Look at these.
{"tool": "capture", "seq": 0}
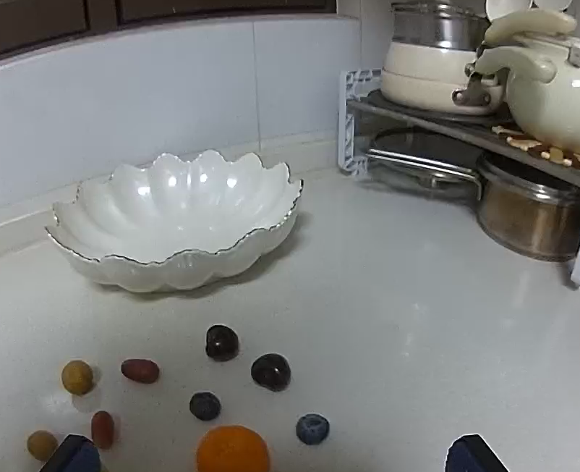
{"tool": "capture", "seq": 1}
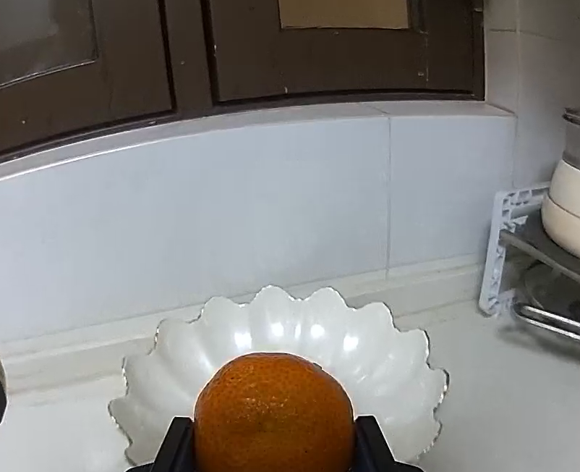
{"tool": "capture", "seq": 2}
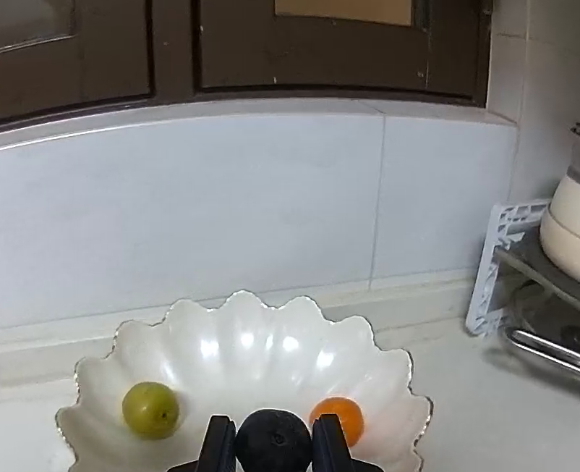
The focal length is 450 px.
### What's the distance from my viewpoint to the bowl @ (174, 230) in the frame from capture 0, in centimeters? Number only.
54

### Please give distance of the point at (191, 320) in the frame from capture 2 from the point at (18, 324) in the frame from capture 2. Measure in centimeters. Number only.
19

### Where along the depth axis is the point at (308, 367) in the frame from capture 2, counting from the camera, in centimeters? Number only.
41

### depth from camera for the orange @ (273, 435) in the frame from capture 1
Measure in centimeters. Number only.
9

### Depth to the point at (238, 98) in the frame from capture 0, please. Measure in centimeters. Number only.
63

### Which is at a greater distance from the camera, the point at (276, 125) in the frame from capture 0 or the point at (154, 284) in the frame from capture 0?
point at (276, 125) in the frame from capture 0

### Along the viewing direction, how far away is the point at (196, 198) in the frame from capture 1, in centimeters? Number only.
44

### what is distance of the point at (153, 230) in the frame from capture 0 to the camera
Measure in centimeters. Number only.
54

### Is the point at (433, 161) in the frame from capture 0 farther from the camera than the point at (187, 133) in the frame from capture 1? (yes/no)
yes

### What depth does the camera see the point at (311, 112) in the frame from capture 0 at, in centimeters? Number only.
69

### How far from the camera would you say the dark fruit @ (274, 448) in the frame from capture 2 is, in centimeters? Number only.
11

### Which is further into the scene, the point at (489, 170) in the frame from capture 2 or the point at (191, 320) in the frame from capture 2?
point at (489, 170) in the frame from capture 2

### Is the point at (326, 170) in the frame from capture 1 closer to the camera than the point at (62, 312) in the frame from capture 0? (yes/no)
no

